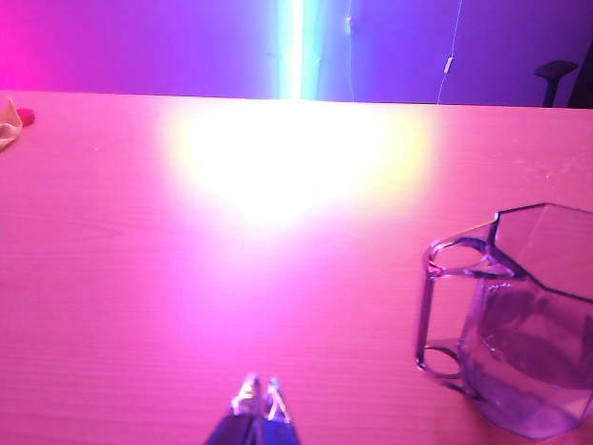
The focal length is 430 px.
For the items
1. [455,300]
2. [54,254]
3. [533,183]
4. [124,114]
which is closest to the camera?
[455,300]

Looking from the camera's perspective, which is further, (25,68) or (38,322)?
(25,68)

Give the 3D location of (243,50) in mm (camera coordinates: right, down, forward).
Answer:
(-210, -690, 1744)

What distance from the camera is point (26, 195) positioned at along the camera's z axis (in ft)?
1.408

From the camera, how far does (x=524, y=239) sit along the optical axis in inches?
9.13

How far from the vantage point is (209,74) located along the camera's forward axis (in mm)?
1794

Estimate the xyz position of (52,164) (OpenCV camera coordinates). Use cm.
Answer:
(-26.7, -6.4, 48.4)

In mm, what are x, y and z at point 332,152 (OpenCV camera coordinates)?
(44, -86, 529)

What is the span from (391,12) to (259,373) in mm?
1708

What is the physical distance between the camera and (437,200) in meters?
0.435

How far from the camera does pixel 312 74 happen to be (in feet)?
5.889

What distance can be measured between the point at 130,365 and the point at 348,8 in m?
1.691

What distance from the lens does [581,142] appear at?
1.850ft

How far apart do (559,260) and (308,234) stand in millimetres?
198

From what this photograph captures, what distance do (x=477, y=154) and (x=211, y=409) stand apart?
0.437m

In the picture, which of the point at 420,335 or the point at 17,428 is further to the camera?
the point at 420,335

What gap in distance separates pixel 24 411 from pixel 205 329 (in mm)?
106

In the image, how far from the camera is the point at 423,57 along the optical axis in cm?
174.1

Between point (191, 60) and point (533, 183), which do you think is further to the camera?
point (191, 60)

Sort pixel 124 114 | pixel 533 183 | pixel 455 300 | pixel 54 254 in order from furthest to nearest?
pixel 124 114 > pixel 533 183 > pixel 54 254 > pixel 455 300

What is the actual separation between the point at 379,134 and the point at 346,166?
113mm

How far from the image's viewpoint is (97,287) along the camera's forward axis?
32.2 centimetres

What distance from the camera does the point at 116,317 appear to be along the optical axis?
29.7cm
